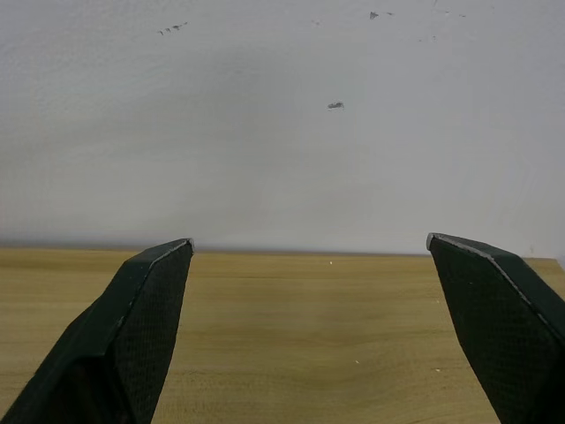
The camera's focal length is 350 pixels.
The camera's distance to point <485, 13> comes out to 15 cm.
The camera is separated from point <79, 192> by 21 cm.
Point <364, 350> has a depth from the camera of 19 cm.
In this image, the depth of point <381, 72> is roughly 17 cm.
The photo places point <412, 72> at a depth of 17 cm.
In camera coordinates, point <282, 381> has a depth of 17 cm.
